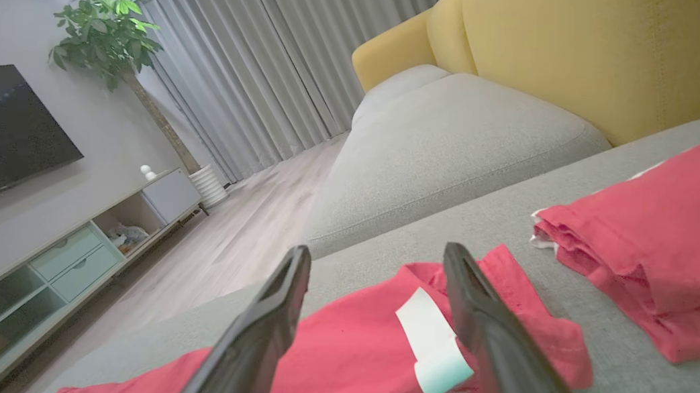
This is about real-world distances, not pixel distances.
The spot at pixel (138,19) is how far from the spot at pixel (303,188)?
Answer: The distance is about 2.368 m.
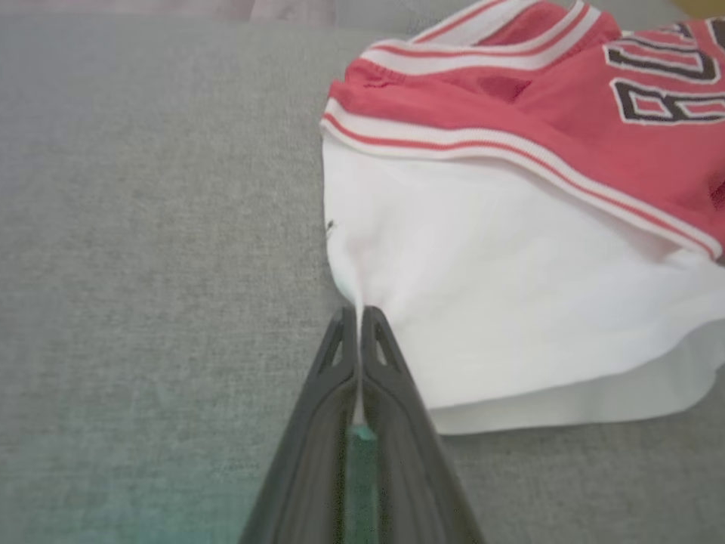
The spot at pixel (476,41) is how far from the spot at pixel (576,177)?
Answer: The distance is about 0.111 m.
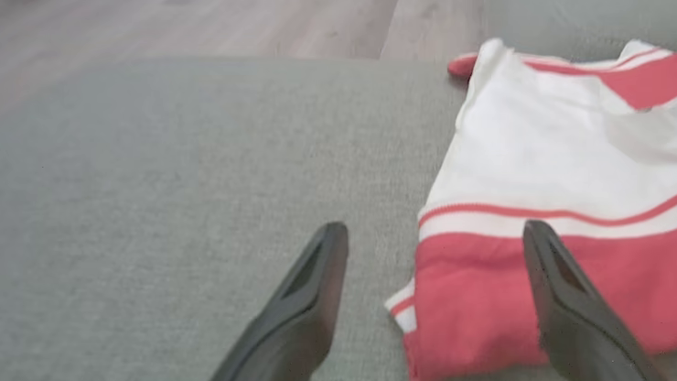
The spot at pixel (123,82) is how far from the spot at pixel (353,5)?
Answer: The distance is about 1.252 m.
